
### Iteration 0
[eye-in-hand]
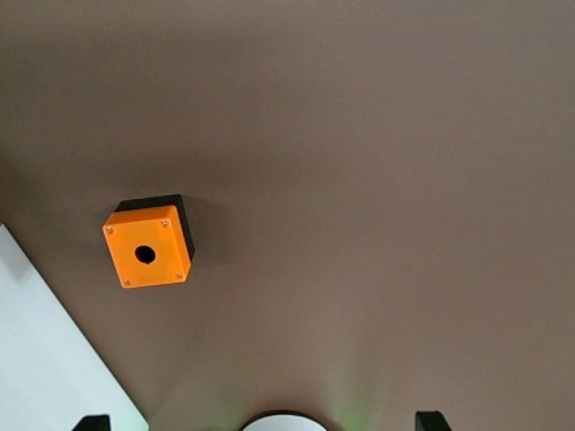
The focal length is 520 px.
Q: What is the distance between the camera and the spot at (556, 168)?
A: Around 55.9 centimeters.
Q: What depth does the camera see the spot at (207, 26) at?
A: Around 50.3 centimeters.
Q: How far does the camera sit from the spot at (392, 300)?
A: Around 63.8 centimeters.
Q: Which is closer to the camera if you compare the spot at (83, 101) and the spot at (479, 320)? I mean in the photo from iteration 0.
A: The spot at (83, 101).

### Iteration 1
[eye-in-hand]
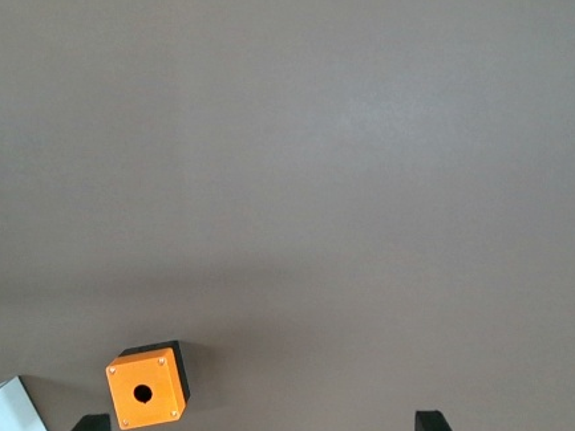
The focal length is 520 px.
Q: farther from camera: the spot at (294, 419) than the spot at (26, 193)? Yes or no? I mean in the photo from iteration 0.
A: Yes.
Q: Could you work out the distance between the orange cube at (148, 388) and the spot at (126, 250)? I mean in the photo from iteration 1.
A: Around 17.0 centimeters.
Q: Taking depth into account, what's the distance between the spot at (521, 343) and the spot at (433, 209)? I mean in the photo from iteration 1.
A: Around 20.7 centimeters.
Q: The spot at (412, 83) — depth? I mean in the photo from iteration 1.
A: Around 61.3 centimeters.
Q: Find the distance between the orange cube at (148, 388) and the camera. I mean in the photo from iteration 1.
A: Around 59.6 centimeters.
